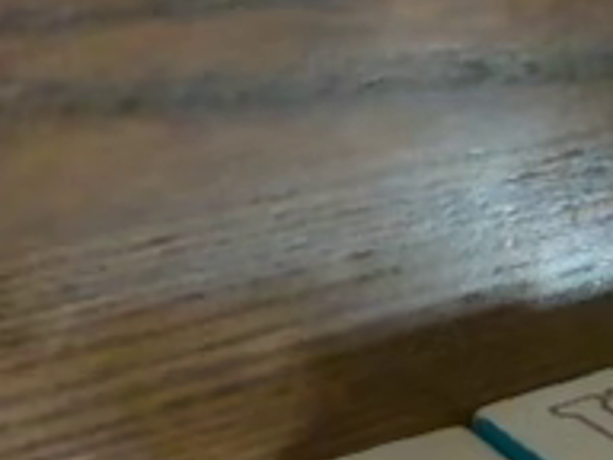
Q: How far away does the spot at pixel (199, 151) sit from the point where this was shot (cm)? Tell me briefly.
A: 10.2 cm, roughly.
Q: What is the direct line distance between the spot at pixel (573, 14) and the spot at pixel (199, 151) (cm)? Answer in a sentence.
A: It comes to 4.5 cm.
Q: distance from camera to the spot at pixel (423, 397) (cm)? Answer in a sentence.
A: The spot at pixel (423, 397) sits about 12.2 cm away.
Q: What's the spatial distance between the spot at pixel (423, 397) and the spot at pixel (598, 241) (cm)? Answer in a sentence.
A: I get 2.9 cm.
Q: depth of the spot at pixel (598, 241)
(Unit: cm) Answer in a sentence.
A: It's roughly 12.7 cm from the lens.
